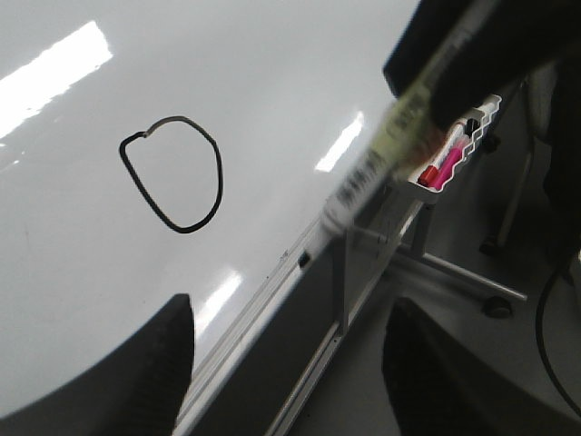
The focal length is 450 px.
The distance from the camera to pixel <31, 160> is 10.5 inches.
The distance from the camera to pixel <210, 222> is 12.2 inches.
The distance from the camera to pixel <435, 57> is 6.1 inches.
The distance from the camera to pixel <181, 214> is 11.8 inches.
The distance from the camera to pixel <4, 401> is 9.0 inches.
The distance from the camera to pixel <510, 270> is 54.5 inches.
